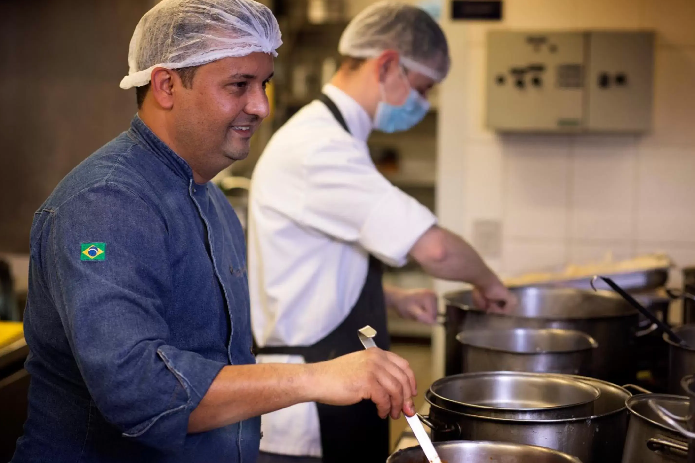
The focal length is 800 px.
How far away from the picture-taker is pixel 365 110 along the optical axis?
7.20 feet

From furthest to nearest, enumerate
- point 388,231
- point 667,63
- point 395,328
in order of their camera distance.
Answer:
point 395,328, point 667,63, point 388,231

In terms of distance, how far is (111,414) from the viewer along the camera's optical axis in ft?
3.64

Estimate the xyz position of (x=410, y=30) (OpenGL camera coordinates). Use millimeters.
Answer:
(169, 541, -2169)

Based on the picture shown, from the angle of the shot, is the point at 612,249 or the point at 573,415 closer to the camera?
the point at 573,415

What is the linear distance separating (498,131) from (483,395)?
227cm

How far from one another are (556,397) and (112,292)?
818mm

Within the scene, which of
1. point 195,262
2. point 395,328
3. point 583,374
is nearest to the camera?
point 195,262

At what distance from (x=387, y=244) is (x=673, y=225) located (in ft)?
6.76

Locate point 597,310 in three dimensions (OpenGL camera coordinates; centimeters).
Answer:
(68, -21, -217)

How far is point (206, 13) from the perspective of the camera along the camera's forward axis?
1.32 meters

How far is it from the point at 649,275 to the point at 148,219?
1845 millimetres

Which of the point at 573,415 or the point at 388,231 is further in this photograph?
the point at 388,231

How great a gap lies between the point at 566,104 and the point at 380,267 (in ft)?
5.23

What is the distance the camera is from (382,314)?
2136mm

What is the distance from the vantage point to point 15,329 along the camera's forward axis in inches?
103

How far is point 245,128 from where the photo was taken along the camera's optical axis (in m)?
1.35

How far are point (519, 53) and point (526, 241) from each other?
833 millimetres

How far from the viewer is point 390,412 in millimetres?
1214

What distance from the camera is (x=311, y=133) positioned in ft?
6.65

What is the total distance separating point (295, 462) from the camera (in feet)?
6.68

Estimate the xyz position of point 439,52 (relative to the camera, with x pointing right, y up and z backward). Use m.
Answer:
(0.25, 0.49, -2.21)

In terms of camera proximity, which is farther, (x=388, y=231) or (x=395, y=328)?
(x=395, y=328)
